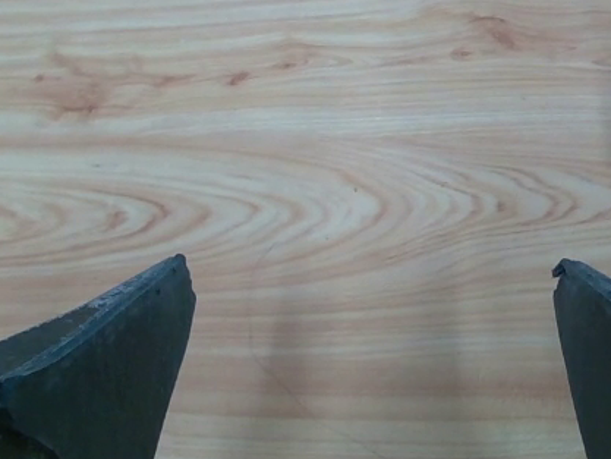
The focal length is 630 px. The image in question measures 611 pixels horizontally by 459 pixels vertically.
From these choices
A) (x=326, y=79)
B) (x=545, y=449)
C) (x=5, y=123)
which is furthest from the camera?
(x=5, y=123)

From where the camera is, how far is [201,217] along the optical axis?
0.251 meters

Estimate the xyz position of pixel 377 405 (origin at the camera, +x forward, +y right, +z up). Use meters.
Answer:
(0.208, 0.024, -0.057)

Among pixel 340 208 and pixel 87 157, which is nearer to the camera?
pixel 340 208

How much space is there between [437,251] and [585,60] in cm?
10.6

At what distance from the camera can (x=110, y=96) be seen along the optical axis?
0.285 meters

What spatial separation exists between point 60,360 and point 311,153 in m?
0.173

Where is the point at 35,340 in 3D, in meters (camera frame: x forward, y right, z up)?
(0.100, -0.039, -0.016)

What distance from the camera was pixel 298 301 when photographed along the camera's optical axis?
22.9 cm

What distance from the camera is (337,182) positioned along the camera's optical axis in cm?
24.6

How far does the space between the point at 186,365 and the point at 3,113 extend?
0.487 ft

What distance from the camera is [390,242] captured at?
0.232 m

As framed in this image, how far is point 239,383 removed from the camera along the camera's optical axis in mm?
221

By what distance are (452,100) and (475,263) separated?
0.072 metres

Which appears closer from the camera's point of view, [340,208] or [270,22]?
[340,208]

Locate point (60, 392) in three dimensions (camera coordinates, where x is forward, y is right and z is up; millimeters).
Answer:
(91, -33, -22)

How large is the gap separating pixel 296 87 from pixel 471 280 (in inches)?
4.39

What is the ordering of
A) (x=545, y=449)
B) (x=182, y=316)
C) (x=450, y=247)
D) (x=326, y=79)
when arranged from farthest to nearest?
(x=326, y=79) > (x=450, y=247) > (x=545, y=449) > (x=182, y=316)

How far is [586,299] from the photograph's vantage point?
0.123 meters

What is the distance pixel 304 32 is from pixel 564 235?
0.472 ft

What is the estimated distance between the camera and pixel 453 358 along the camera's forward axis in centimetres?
21.0

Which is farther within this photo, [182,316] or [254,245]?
[254,245]

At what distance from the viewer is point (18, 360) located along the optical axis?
0.092 m
